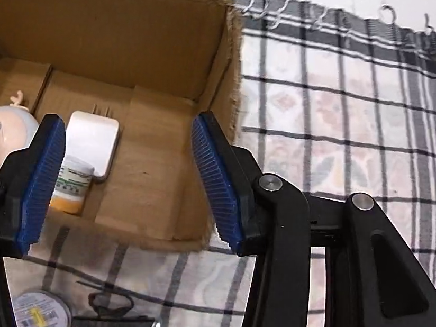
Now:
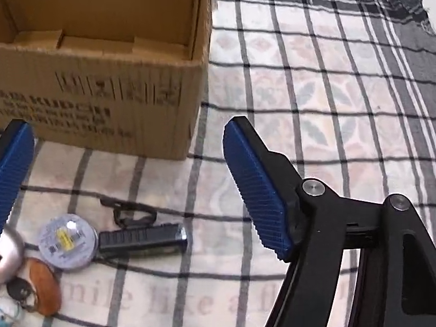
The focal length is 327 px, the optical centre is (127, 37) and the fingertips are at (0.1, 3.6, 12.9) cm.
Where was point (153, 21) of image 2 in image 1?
[160, 72]
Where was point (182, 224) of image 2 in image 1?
[158, 317]
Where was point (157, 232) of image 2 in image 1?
[130, 326]
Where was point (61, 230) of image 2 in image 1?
[34, 308]
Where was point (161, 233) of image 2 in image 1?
out of view
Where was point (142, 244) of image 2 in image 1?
out of view
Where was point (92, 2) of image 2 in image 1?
[84, 45]
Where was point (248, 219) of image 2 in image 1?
[230, 312]
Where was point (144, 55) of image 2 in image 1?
[144, 111]
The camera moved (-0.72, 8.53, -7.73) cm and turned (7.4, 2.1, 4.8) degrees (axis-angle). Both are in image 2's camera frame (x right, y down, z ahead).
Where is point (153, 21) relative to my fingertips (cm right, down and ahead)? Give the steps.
Match in image 1: (160, 72)
Lens distortion: small
Corrected for the turn = (160, 72) rotated by (-7.4, -2.1, -4.8) degrees = (153, 113)
Disparity in y = 113 - 21 = 92 px
Pixels from centre = 113 - 37 = 76 px
Depth = (focal length · move down - pixels from centre · move ahead) / disparity = (327 · 8.53 - 76 · (-7.73)) / 92 = (2789.31 - (-587.48)) / 92 = 3376.79 / 92 = 36.7 cm
Right of the camera = (x - centre x) · depth / focal length = (153 - 127) · 36.7 / 327 = 2.9 cm
Down from the camera = (y - centre y) · depth / focal length = (21 - 37) · 36.7 / 327 = -1.8 cm
Offset = (right, down, depth) - fingertips = (2.9, -1.8, 36.7) - (0.1, 3.6, 12.9) = (2.8, -5.4, 23.8) cm
Between the fingers? no
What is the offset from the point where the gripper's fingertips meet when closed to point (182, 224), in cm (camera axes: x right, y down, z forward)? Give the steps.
Match in image 1: (158, 317)
Lens distortion: too large to triangulate
Estimated depth ≈ 24.6 cm
Right of the camera ≈ 4.8 cm
Down from the camera ≈ 16.1 cm
Offset = (right, down, depth) - fingertips = (4.8, 16.1, 24.6) - (0.1, 3.6, 12.9) = (4.7, 12.5, 11.7) cm
Between the fingers? no
